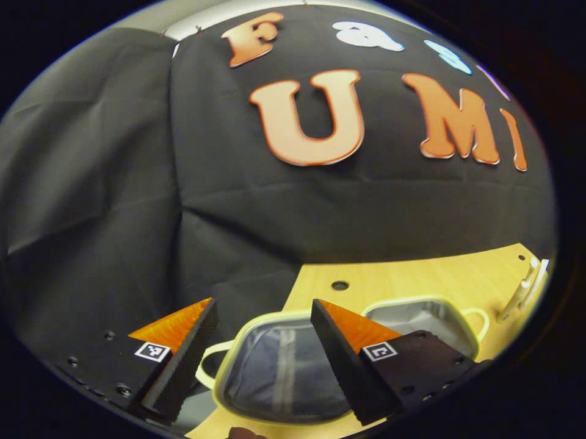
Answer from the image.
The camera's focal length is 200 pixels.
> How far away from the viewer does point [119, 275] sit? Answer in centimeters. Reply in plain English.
Along the camera's viewing axis, point [119, 275] is 38 cm out.
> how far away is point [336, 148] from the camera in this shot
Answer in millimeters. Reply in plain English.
Point [336, 148] sits 483 mm from the camera.
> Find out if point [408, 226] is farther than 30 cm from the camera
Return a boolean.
True
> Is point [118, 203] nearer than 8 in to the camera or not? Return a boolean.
False
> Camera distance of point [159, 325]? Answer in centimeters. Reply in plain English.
The distance from the camera to point [159, 325] is 8 cm.
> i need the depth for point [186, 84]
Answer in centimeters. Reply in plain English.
From where the picture was taken, point [186, 84] is about 42 cm away.
